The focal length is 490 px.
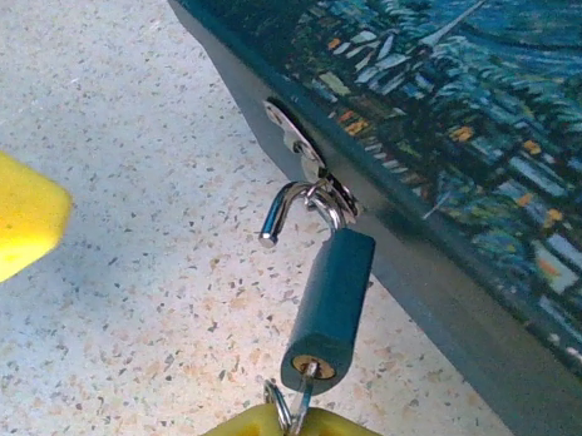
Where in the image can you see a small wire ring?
(276,404)

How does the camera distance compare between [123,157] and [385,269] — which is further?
[123,157]

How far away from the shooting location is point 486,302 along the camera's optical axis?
0.219 feet

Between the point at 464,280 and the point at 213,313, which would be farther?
the point at 213,313

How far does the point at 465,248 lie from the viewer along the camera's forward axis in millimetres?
66

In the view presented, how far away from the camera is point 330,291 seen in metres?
0.084

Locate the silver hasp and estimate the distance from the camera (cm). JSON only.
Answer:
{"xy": [302, 154], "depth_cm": 10.8}

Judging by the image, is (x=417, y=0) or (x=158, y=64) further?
(x=158, y=64)

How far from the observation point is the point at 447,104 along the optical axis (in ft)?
0.263

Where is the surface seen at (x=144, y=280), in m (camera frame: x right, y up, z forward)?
(-0.055, -0.023, 0.183)

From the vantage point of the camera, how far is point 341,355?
3.13 inches

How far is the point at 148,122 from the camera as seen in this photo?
24.0 centimetres

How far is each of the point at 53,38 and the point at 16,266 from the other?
26.5 cm

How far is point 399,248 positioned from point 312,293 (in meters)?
0.019

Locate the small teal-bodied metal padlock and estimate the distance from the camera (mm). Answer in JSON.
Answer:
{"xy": [330, 302], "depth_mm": 83}

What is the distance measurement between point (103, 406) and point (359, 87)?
13.2cm

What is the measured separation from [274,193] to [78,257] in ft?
0.289

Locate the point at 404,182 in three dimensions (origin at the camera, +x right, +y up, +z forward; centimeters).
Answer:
(1.7, 0.5, 7.5)

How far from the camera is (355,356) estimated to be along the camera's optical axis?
0.139m

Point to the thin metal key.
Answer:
(301, 395)

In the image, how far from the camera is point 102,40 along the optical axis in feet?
1.003
